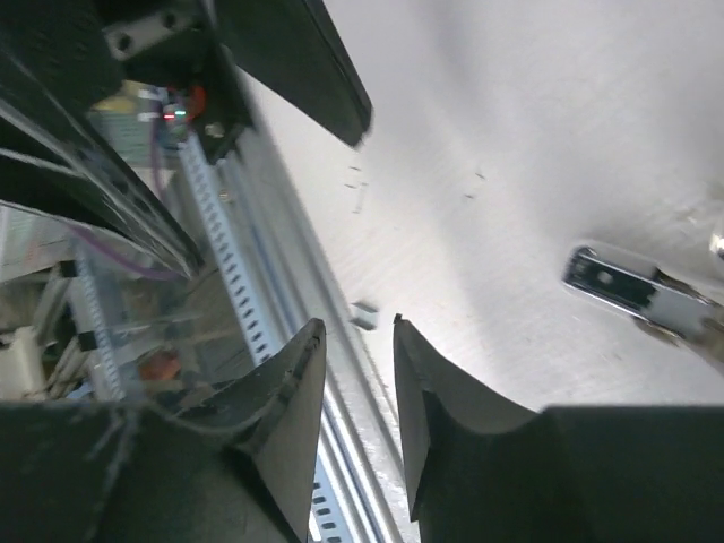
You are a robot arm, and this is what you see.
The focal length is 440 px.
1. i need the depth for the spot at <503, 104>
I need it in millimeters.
218 mm
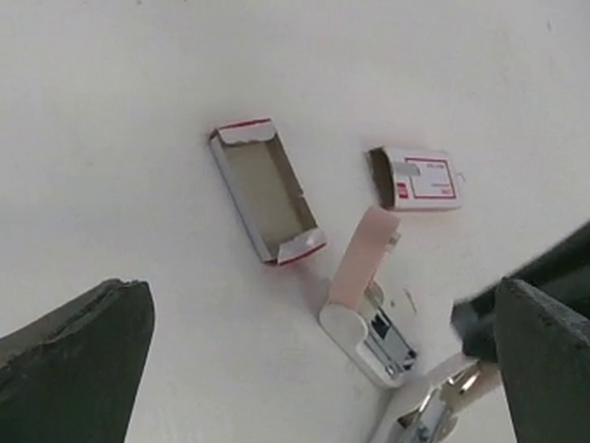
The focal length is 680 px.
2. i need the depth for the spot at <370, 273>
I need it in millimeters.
314 mm
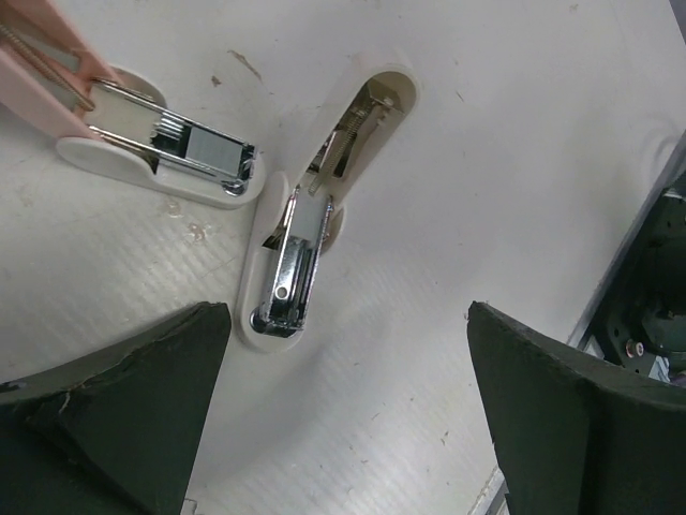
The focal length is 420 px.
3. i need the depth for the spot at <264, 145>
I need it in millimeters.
172 mm
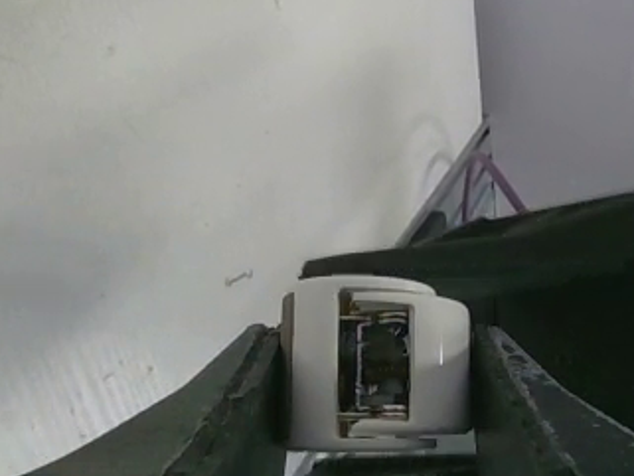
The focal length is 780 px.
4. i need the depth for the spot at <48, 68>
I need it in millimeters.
219 mm
